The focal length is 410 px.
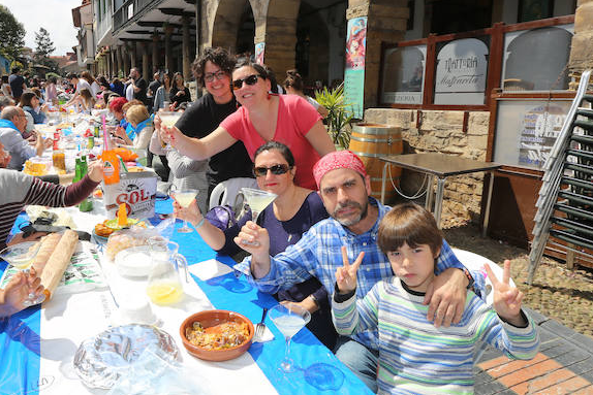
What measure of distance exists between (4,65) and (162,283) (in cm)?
5006

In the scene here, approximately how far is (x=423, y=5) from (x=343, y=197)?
33.4 ft

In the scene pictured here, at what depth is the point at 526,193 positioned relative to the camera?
529cm

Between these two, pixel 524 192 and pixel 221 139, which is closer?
pixel 221 139

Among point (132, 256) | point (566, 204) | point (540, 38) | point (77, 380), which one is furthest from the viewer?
point (540, 38)

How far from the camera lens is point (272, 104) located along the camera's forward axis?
308cm

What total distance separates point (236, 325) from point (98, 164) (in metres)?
1.66

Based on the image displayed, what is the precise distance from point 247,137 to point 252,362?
1987 mm

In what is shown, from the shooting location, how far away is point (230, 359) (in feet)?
4.86

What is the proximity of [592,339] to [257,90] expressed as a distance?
3163 millimetres

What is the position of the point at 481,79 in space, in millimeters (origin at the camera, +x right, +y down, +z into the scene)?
(2444, -1599, 5883)

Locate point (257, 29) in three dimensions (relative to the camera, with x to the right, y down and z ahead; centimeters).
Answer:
(-97, -407, 970)

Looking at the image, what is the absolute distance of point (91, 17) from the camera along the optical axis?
38019 mm

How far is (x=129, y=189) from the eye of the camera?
8.92 ft

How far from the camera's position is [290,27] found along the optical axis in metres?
9.65

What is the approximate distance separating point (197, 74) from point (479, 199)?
435 centimetres

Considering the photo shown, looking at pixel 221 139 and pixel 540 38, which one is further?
pixel 540 38

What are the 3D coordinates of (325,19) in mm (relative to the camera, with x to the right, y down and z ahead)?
(919, -6038, 13863)

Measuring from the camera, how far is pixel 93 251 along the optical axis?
229 cm

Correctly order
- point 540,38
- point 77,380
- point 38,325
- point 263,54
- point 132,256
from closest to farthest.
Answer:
point 77,380 < point 38,325 < point 132,256 < point 540,38 < point 263,54

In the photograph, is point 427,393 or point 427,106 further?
point 427,106

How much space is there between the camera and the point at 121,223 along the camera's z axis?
99.3 inches

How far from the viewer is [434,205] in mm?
5636
